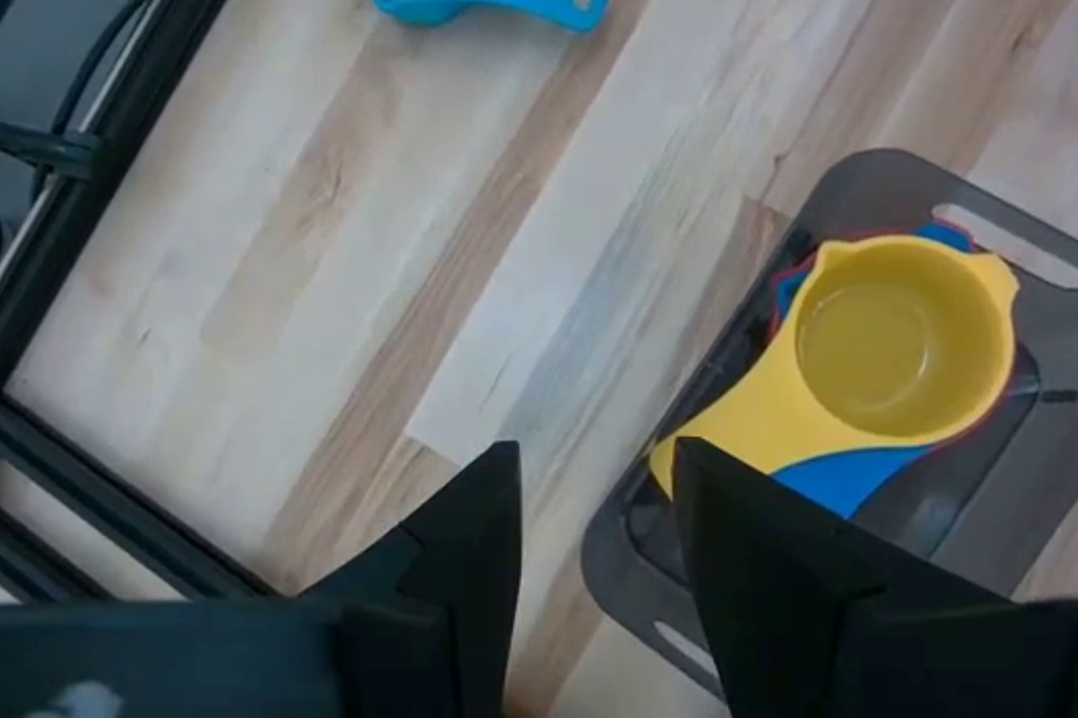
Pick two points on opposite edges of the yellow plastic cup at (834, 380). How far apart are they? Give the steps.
Actual size ≈ 6.9 cm
Edges: (813, 264), (847, 449)
Size in the image = sqrt((847 - 813)^2 + (449 - 264)^2) = 188 px
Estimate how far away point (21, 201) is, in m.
0.396
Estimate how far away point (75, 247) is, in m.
0.384
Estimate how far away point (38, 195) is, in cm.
38.5
